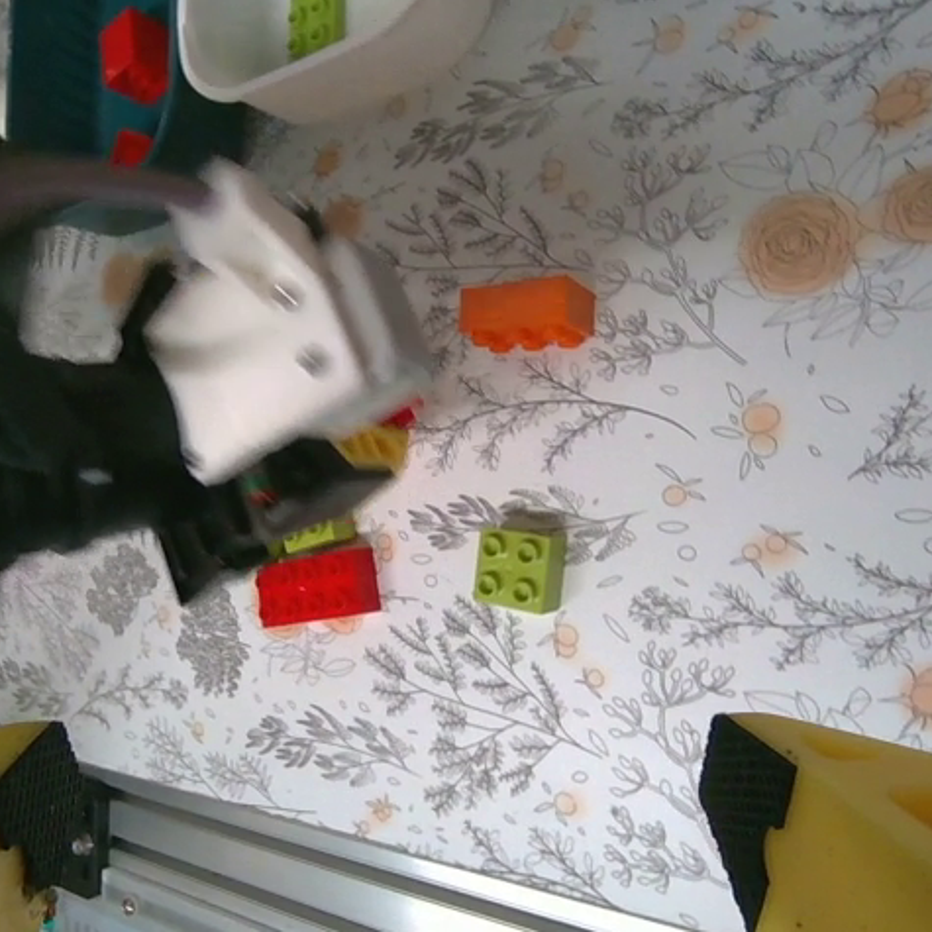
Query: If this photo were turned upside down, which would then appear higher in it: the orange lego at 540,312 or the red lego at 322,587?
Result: The red lego.
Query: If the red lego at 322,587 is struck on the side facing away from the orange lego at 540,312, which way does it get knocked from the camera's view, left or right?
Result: Right.
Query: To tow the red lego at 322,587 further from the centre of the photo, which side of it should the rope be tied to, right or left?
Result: Left.
